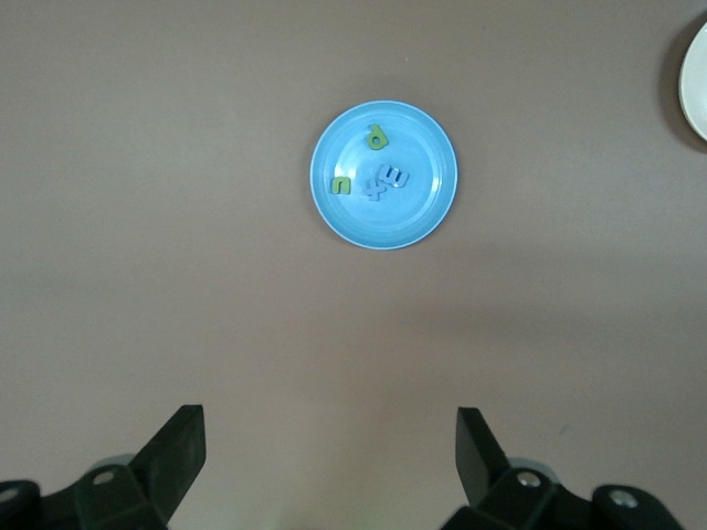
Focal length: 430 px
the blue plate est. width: 20.0 centimetres
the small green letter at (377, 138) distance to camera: 59.4 centimetres
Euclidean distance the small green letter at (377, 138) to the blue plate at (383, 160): 3.1 centimetres
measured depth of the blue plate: 60.0 centimetres
